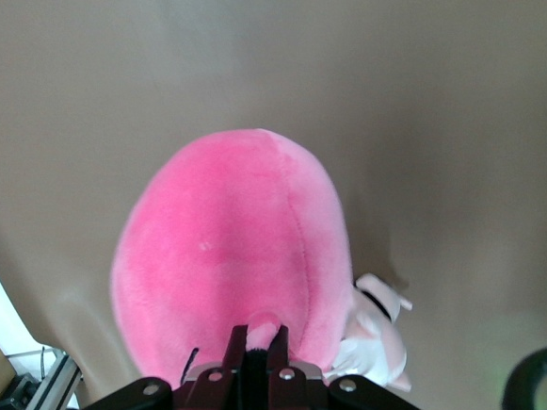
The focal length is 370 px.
**Question:** Point to any toy. Write 'null' for anything that's not in the picture.
**Answer:** 234,259

**Question:** Measure the straight-line distance from the spot at 196,232 to the spot at 281,365.
**Answer:** About 7.6 cm

